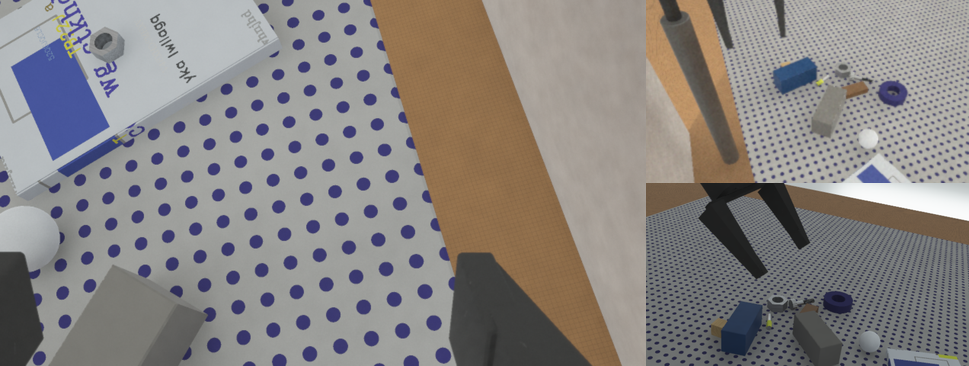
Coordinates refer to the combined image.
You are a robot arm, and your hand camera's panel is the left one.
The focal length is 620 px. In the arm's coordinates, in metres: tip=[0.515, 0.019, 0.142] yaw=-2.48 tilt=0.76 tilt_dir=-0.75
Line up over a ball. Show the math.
Ball: at (30, 235)
Where the gripper would land if it went straight down: (359, 358)
Error right in the picture ≈ -0.185 m
Error up in the picture ≈ 0.067 m
Picture right, in the arm's axes = (cos(yaw), sin(yaw)) = (cos(-2.48), sin(-2.48)) = (-0.789, -0.614)
Picture up, in the arm's axes = (-sin(yaw), cos(yaw)) = (0.614, -0.789)
Move = error right × picture right + error up × picture up = -0.185 × (-0.789, -0.614) + 0.067 × (0.614, -0.789) = (0.187, 0.061) m
Goal = tip + move = (0.515, 0.019) + (0.187, 0.061) = (0.702, 0.080) m
Distance to move = √(0.187² + 0.061²) = 0.197 m
Already lined up (within 0.02 m)? 0.197 ≥ 0.02, so no
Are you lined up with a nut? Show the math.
Nut: at (102, 40)
Where the gripper would land if it went straight down: (359, 358)
Error right in the picture ≈ -0.167 m
Error up in the picture ≈ 0.204 m
Picture right, in the arm's axes = (cos(yaw), sin(yaw)) = (cos(-2.48), sin(-2.48)) = (-0.789, -0.614)
Picture up, in the arm's axes = (-sin(yaw), cos(yaw)) = (0.614, -0.789)
Move = error right × picture right + error up × picture up = -0.167 × (-0.789, -0.614) + 0.204 × (0.614, -0.789) = (0.257, -0.058) m
Goal = tip + move = (0.515, 0.019) + (0.257, -0.058) = (0.772, -0.039) m
Distance to move = √(0.257² + (-0.058)²) = 0.263 m
Lined up (within 0.02 m)? 0.263 ≥ 0.02, so no
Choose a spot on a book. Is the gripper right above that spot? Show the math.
Book: at (121, 97)
Where the gripper would land if it went straight down: (359, 358)
Error right in the picture ≈ -0.152 m
Error up in the picture ≈ 0.163 m
Picture right, in the arm's axes = (cos(yaw), sin(yaw)) = (cos(-2.48), sin(-2.48)) = (-0.789, -0.614)
Picture up, in the arm's axes = (-sin(yaw), cos(yaw)) = (0.614, -0.789)
Move = error right × picture right + error up × picture up = -0.152 × (-0.789, -0.614) + 0.163 × (0.614, -0.789) = (0.220, -0.035) m
Goal = tip + move = (0.515, 0.019) + (0.220, -0.035) = (0.735, -0.016) m
Distance to move = √(0.220² + (-0.035)²) = 0.223 m
Lined up (within 0.02 m)? 0.223 ≥ 0.02, so no
